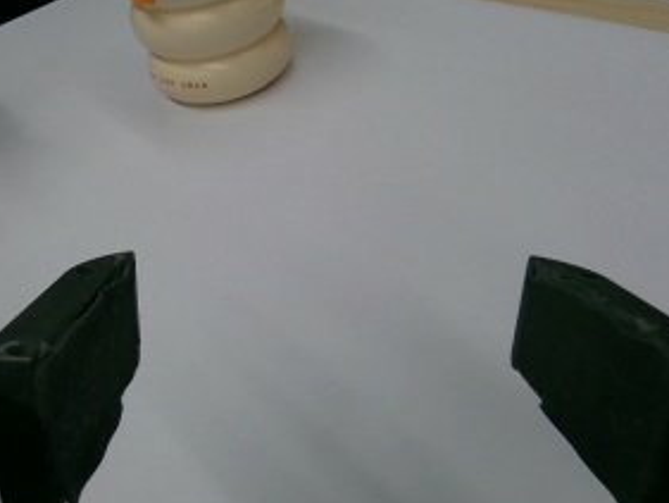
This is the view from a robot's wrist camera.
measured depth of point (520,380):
20 centimetres
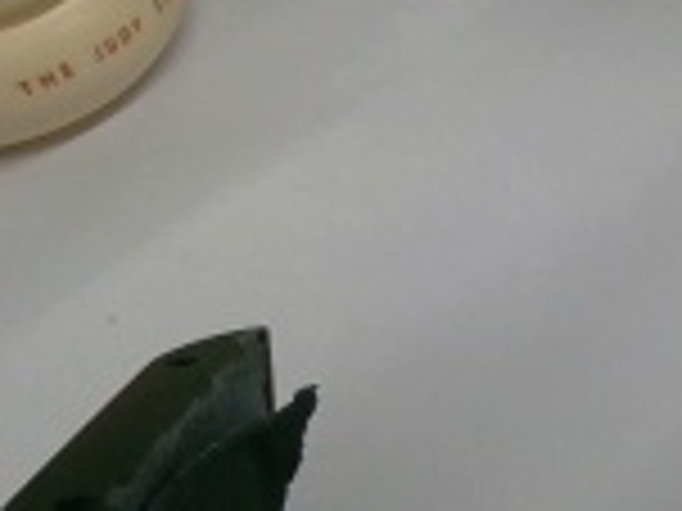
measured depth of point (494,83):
25 centimetres
